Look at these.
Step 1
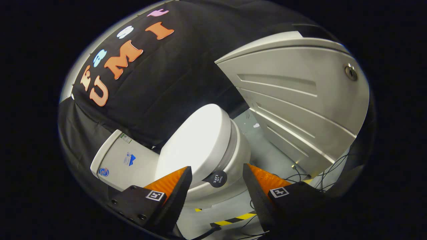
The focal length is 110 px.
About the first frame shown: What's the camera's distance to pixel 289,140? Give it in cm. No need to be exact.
32 cm.
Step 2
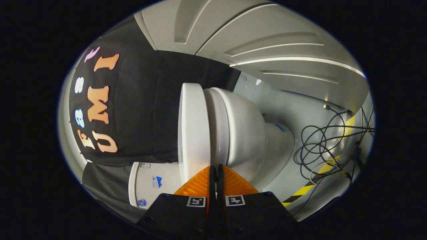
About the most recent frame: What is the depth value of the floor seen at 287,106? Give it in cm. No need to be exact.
51 cm.
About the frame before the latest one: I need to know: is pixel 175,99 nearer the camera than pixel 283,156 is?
No.
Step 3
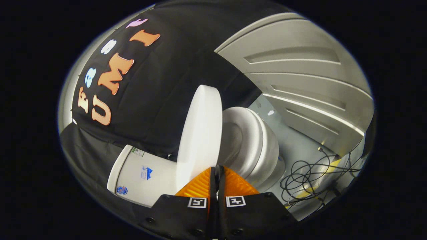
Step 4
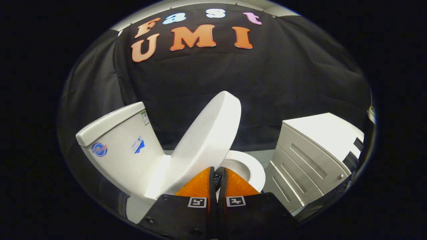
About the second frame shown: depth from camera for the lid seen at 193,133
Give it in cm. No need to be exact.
13 cm.
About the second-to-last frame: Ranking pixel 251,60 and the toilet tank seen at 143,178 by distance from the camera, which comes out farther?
The toilet tank seen at 143,178.
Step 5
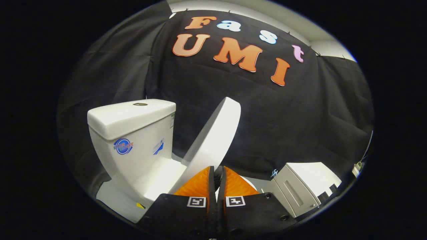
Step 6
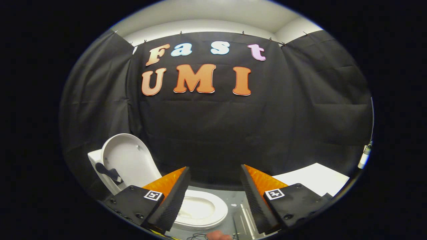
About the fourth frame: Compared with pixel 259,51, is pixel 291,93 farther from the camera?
Yes.
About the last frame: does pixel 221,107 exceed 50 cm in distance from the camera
Yes.
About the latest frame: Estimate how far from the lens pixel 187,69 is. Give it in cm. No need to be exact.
106 cm.
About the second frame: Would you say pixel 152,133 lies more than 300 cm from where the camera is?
No.
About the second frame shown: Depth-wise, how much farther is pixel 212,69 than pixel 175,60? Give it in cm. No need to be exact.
24 cm.
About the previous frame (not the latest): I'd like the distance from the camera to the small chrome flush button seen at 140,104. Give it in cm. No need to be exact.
31 cm.
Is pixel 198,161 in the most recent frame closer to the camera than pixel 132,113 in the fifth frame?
No.
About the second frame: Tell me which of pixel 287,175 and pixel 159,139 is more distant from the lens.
Pixel 159,139.
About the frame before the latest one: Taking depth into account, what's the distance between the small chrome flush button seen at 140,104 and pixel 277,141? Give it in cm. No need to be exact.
135 cm.
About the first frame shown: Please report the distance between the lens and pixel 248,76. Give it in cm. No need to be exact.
26 cm.
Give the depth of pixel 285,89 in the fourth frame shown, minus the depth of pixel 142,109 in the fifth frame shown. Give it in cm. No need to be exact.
74 cm.
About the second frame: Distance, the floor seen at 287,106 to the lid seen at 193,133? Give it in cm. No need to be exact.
59 cm.
